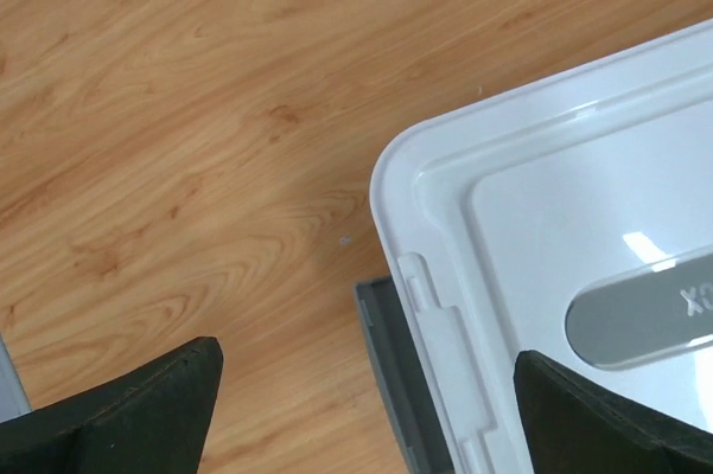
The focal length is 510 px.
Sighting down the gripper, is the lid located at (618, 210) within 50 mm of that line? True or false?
false
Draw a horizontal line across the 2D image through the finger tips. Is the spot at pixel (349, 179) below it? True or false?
false
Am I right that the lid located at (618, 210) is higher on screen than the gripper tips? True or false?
true
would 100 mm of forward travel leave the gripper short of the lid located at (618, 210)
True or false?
false
